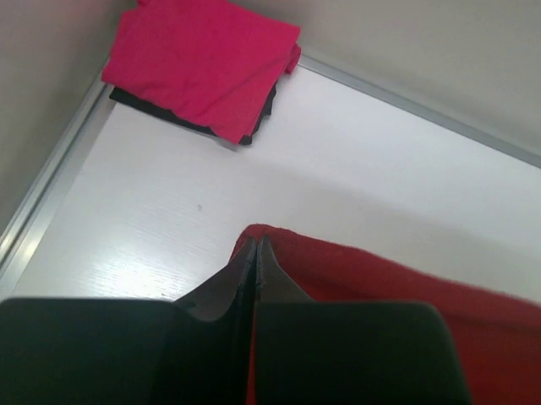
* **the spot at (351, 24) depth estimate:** 48.4 cm.
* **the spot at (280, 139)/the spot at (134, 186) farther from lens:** The spot at (280, 139).
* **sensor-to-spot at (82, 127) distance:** 43.8 cm.
